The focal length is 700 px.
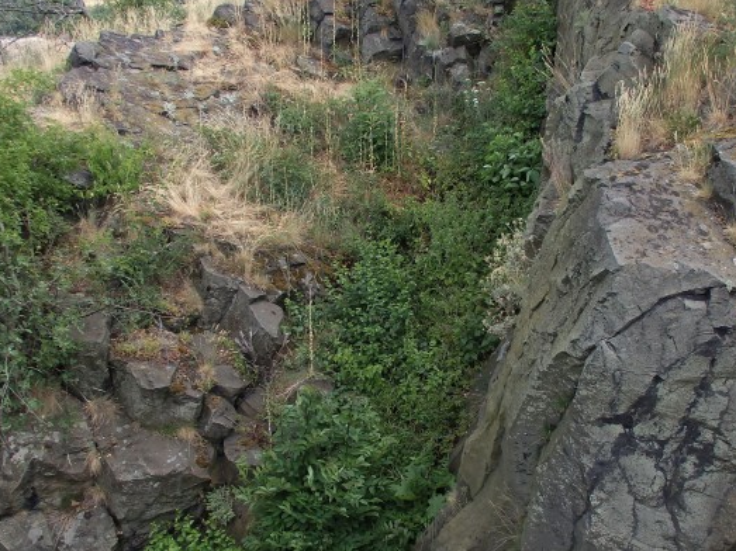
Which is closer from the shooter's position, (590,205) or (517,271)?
(590,205)

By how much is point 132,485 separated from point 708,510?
449cm

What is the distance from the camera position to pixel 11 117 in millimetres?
6699

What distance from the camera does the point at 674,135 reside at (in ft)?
14.3

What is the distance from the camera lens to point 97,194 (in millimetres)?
7079

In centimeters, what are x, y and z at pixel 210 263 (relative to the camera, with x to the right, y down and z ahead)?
(-152, -11, 696)

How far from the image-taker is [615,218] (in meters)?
3.79

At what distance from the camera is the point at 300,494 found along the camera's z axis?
5.34 metres

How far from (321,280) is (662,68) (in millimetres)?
3774

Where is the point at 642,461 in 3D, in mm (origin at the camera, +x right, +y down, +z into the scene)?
(1397, 948, 3392)

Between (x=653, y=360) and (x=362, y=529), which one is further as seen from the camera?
(x=362, y=529)

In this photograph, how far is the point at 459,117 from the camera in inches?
345

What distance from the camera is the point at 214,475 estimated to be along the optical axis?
615 centimetres

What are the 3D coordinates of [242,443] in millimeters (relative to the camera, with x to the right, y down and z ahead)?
(-1105, 1511, 6267)

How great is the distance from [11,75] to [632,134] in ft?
21.8

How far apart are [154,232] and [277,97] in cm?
311

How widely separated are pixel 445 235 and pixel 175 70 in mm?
4845

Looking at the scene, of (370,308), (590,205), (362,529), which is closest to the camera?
(590,205)

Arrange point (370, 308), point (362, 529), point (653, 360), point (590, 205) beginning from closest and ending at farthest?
point (653, 360) → point (590, 205) → point (362, 529) → point (370, 308)

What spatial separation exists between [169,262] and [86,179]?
4.13 ft

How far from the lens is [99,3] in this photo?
14.6 m

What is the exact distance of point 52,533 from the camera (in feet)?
19.0

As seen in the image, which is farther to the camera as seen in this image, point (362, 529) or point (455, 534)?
point (362, 529)
